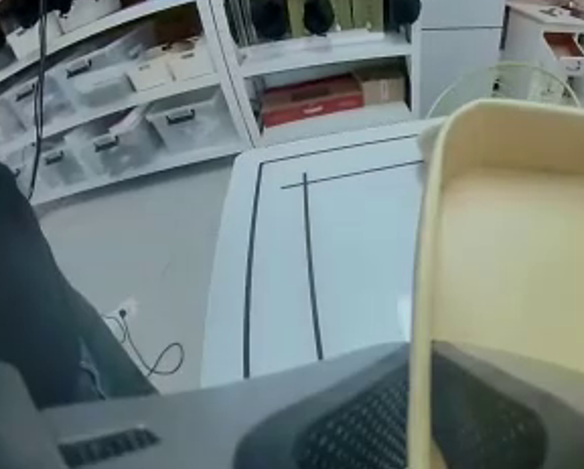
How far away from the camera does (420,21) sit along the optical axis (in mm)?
1226

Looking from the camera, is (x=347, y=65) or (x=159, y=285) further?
(x=347, y=65)

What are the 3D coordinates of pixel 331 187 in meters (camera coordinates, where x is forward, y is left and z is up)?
(0.452, -0.056, 0.068)

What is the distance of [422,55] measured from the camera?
1367 millimetres

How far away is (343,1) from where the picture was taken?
1.361 meters

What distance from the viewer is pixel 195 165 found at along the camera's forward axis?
2062 mm

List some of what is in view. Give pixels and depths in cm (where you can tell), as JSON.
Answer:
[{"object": "table", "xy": [286, 246], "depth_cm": 40.1}, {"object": "container", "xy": [564, 246]}]

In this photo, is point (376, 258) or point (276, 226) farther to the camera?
point (276, 226)

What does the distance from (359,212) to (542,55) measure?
1.890 meters

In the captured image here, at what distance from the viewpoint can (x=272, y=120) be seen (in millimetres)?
1813

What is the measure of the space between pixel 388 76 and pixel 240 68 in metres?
0.854

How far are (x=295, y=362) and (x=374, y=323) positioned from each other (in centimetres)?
8.5

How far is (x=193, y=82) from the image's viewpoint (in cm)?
154.8

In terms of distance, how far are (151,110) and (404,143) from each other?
5.503 ft

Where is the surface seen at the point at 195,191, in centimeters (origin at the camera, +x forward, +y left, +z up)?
(188.5, 56.3, 23.4)

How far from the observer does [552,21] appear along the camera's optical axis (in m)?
1.069

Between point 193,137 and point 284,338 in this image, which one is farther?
point 193,137

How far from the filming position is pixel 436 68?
55.36 inches
